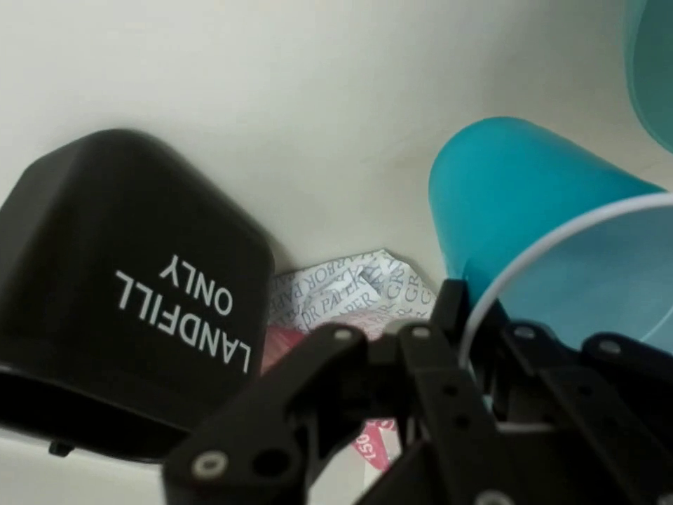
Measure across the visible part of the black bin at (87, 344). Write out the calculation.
Real size: about 20.9 cm
Opposite edges: (34, 434), (202, 179)
Size in pixels = sqrt((202 - 34)^2 + (434 - 179)^2) = 305 px
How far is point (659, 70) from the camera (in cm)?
23.6
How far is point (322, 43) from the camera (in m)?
0.271
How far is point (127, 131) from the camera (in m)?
0.325
